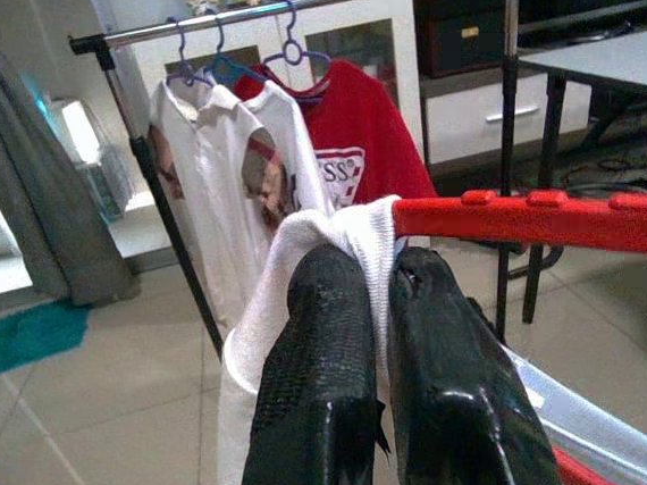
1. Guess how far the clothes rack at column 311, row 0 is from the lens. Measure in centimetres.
73.0 cm
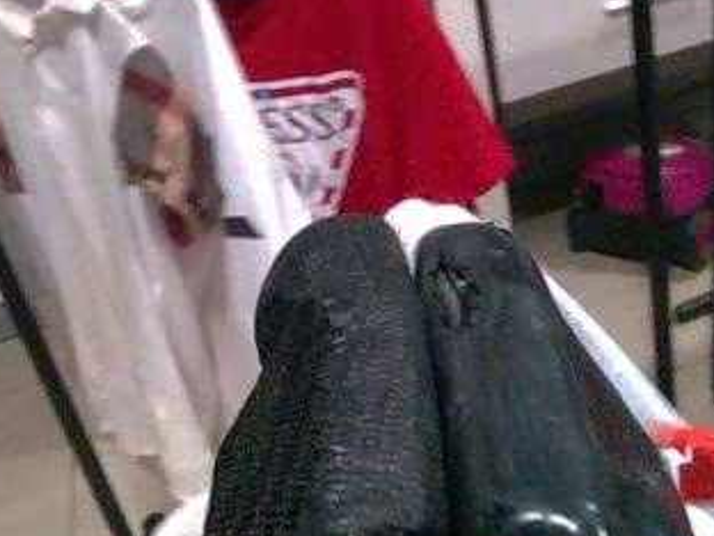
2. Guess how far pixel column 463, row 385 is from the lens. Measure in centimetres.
6.9 cm
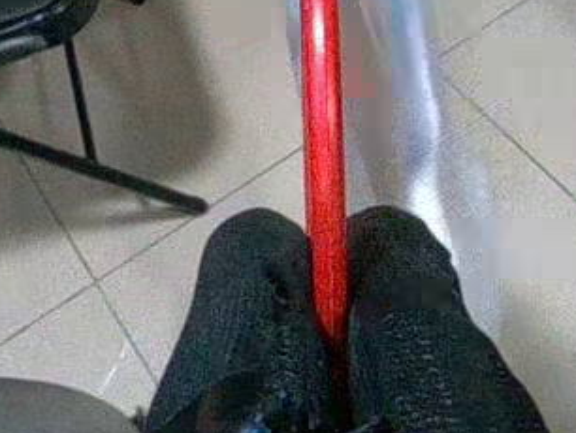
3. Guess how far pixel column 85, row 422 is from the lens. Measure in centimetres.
49.0 cm
